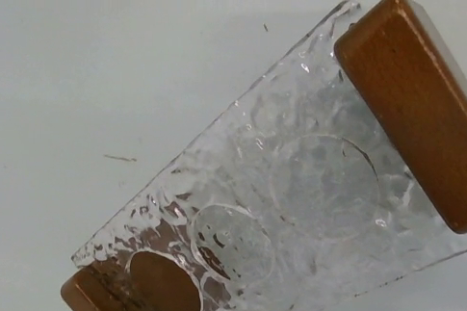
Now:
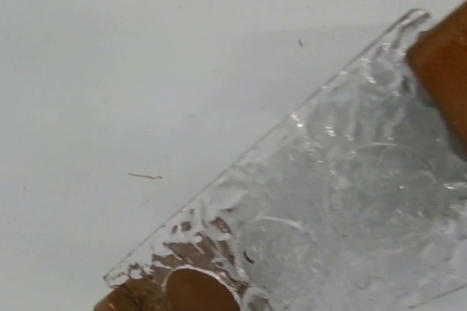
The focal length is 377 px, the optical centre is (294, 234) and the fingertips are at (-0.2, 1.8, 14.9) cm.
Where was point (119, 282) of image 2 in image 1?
[86, 263]
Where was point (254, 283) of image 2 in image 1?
[210, 267]
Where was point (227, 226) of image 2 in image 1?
[182, 211]
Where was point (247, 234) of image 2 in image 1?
[201, 220]
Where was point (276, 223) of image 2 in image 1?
[227, 210]
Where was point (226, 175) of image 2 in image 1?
[178, 161]
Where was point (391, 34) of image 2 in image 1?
[325, 25]
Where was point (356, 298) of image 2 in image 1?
[305, 284]
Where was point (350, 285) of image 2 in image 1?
[298, 272]
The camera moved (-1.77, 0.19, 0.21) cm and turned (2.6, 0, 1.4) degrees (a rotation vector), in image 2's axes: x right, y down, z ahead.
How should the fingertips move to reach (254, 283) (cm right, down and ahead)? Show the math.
Match in image 1: (210, 267)
Lens distortion: small
Without the rotation = (210, 267) rotated by (-2.6, 0, -1.4) degrees = (211, 286)
Disparity in x = 211 - 254 = -43 px
Pixels from centre = 211 - 294 = -83 px
Depth = (focal length * move right - pixels from centre * move ahead) / disparity = (377 * (-1.77) - (-83) * 0.21) / (-43) = (-667.29 - (-17.43)) / (-43) = -649.86 / (-43) = 15.1 cm
Right of the camera = (x - centre x) * depth / focal length = (254 - 294) * 15.1 / 377 = -1.6 cm
Down from the camera = (y - centre y) * depth / focal length = (283 - 234) * 15.1 / 377 = 2.0 cm
From the fingertips = (right, down, depth) - fingertips = (-1.6, 2.0, 15.1) - (-0.2, 1.8, 14.9) = (-1.4, 0.2, 0.2) cm
Between the fingers? yes
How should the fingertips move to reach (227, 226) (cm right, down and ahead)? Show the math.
Match in image 1: (182, 211)
Lens distortion: small
Without the rotation = (182, 211) rotated by (-2.6, 0, -1.4) degrees = (182, 231)
Disparity in x = 182 - 227 = -45 px
Pixels from centre = 182 - 294 = -112 px
Depth = (focal length * move right - pixels from centre * move ahead) / disparity = (377 * (-1.77) - (-112) * 0.21) / (-45) = (-667.29 - (-23.52)) / (-45) = -643.77 / (-45) = 14.3 cm
Right of the camera = (x - centre x) * depth / focal length = (227 - 294) * 14.3 / 377 = -2.5 cm
Down from the camera = (y - centre y) * depth / focal length = (226 - 234) * 14.3 / 377 = -0.3 cm
From the fingertips = (right, down, depth) - fingertips = (-2.5, -0.3, 14.3) - (-0.2, 1.8, 14.9) = (-2.3, -2.1, -0.6) cm
Between the fingers? no
